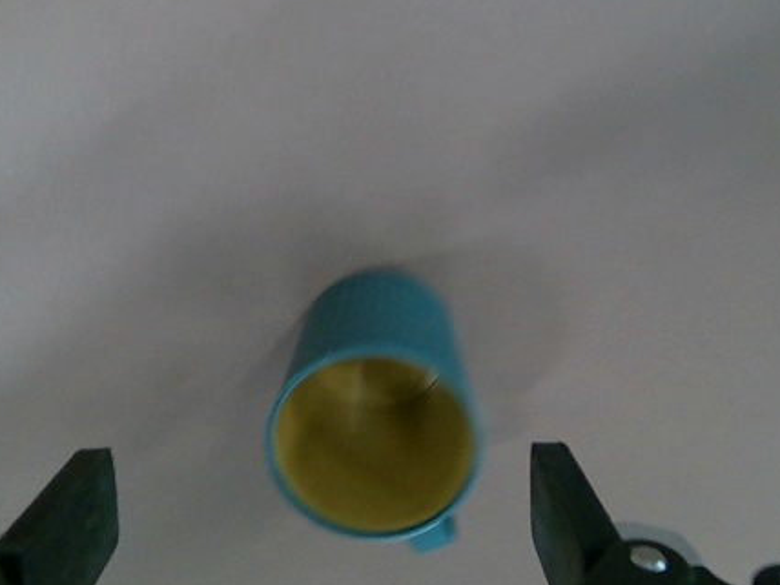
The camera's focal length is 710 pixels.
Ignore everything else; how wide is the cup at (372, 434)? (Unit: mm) Roughly 82 mm.
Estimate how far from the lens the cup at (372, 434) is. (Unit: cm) Roughly 31.9 cm.
